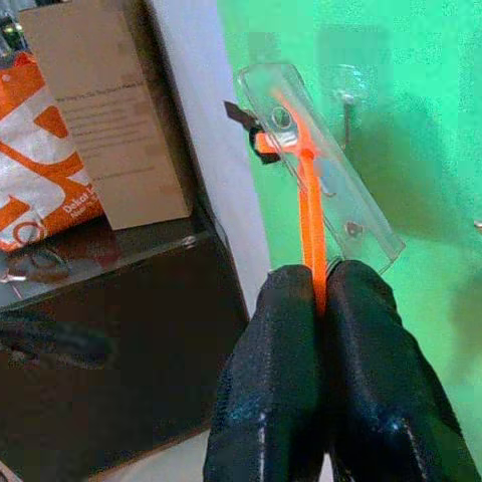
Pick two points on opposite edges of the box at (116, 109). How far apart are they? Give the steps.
Physical span ≈ 19.6 cm
Edges: (66, 125), (169, 94)
Span in pixels = √((169 − 66)² + (125 − 94)²) = 108 px
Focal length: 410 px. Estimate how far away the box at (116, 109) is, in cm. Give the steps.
Distance from the camera = focal length × physical span ÷ span in pixels = 410 × 19.6 ÷ 108 = 74.4 cm
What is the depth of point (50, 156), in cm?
79.5
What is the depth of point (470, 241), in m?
0.132
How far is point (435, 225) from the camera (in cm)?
14.6
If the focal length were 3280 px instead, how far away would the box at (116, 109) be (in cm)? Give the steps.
Distance from the camera = focal length × physical span ÷ span in pixels = 3280 × 19.6 ÷ 108 = 595.3 cm
